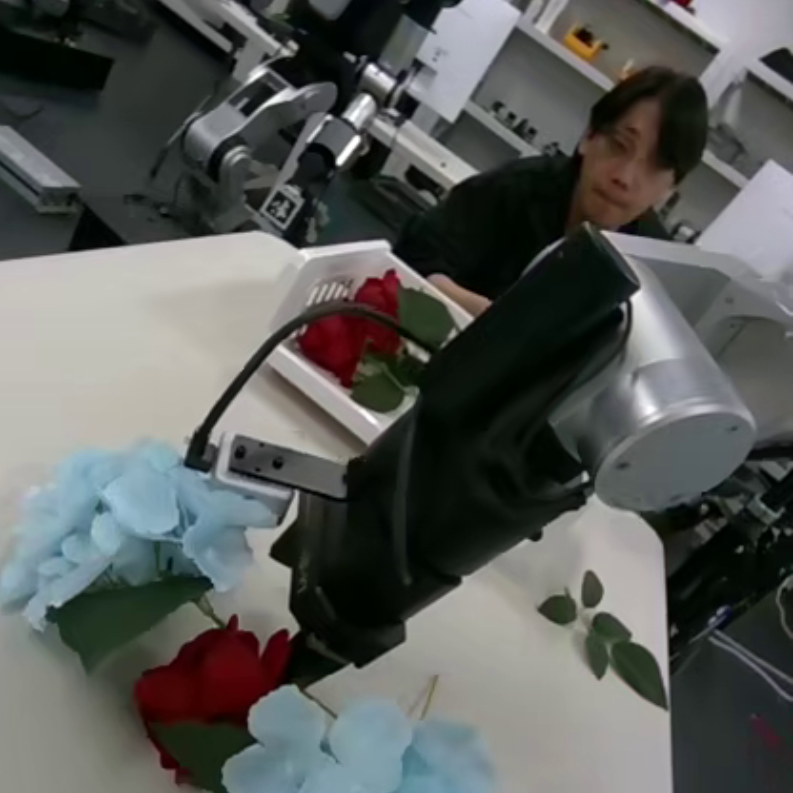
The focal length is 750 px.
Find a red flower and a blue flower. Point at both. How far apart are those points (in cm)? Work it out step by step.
Red flower: at (229, 671), depth ≈ 36.2 cm
Blue flower: at (140, 515), depth ≈ 36.6 cm
Gap in the image plane ≈ 8.8 cm
Depth gap = 36.6 - 36.2 = 0.4 cm
Total distance = √(gap in the image plane² + depth gap²) = √(8.8² + 0.4²) = 8.8 cm
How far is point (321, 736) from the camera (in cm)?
30.8
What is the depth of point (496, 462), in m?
0.319
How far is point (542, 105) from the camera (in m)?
5.399
